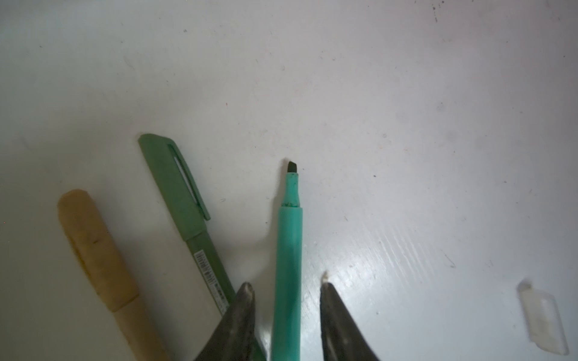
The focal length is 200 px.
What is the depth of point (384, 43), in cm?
15.5
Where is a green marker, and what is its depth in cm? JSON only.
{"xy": [288, 250], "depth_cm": 11.2}
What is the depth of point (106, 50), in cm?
11.8
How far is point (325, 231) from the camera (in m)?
0.128
